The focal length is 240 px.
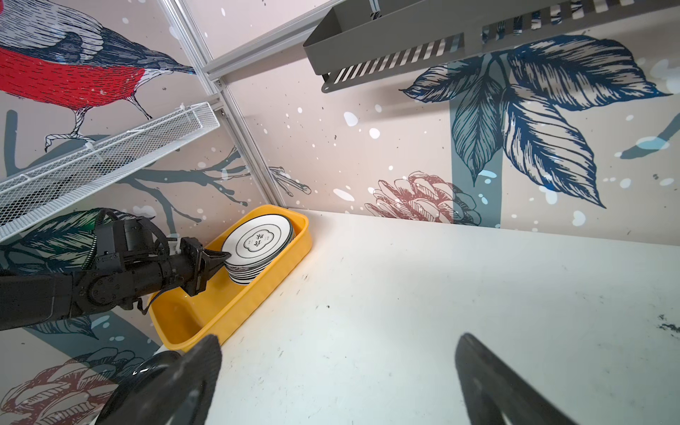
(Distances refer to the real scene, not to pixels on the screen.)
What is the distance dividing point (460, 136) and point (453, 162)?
5.0cm

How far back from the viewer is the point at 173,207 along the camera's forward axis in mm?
582

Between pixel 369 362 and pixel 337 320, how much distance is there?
0.09 meters

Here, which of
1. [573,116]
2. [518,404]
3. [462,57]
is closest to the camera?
[518,404]

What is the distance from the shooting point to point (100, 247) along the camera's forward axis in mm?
378

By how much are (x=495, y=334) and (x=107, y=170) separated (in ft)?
2.30

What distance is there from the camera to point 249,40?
20.68 inches

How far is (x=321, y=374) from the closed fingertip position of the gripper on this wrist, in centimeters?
33.5

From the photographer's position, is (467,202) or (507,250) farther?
(467,202)

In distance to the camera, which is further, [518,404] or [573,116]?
[573,116]

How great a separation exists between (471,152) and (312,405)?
472mm

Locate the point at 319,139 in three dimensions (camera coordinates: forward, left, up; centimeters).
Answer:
(59.9, 4.9, 16.3)

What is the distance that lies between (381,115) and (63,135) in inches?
23.24

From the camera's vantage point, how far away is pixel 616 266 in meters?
0.35

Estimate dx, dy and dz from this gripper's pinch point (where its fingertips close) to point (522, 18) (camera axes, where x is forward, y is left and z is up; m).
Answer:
(0.118, -0.165, 0.210)

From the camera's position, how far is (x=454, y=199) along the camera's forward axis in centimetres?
51.2

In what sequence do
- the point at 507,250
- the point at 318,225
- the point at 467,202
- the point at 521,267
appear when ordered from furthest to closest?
the point at 318,225
the point at 467,202
the point at 507,250
the point at 521,267

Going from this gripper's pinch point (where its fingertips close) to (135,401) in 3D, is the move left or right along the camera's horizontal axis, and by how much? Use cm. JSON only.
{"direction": "left", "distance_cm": 5.3}

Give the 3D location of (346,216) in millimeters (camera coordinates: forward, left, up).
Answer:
(663, -21, -21)

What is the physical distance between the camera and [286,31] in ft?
1.41

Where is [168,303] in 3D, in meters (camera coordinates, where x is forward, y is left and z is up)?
(0.542, 0.389, -0.202)

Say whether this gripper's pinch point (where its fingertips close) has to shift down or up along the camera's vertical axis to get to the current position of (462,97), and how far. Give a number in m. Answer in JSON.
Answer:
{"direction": "up", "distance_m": 0.228}

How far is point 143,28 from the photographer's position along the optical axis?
0.51 m

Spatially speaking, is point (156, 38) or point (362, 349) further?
point (156, 38)

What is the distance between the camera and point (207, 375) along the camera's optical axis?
8.4cm

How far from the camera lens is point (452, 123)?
43.4 centimetres

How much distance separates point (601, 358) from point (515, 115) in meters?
0.33
